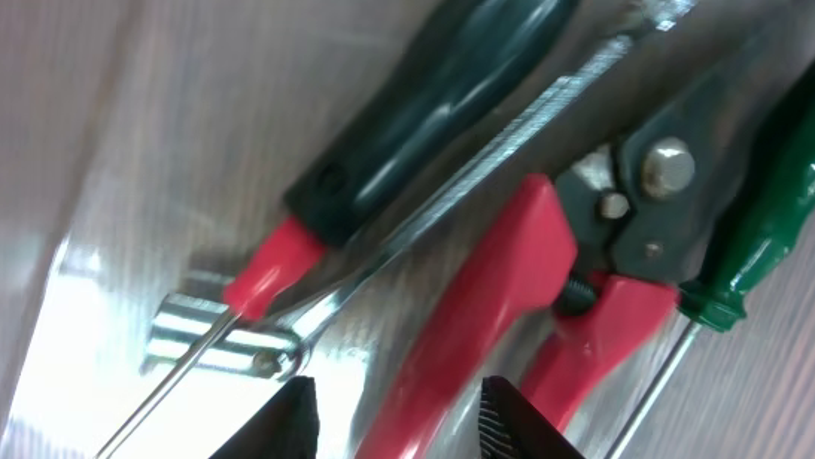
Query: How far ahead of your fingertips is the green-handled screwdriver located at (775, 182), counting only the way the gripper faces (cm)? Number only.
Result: 3.3
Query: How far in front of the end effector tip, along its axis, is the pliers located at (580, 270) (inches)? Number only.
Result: 0.9
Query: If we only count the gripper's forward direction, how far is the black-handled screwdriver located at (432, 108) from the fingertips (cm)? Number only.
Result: 2.5
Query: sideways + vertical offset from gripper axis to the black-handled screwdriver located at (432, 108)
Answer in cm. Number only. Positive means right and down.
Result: [0.7, -5.2]
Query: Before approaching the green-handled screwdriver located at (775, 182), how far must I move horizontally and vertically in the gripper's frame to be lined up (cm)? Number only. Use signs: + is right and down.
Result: [8.6, -3.3]
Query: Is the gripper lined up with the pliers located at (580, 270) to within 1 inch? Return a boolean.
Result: False
